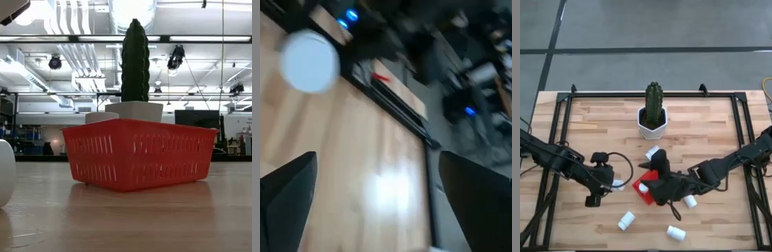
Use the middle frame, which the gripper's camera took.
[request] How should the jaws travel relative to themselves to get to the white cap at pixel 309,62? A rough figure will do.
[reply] Left 0.05 m, up 0.04 m, forward 0.06 m
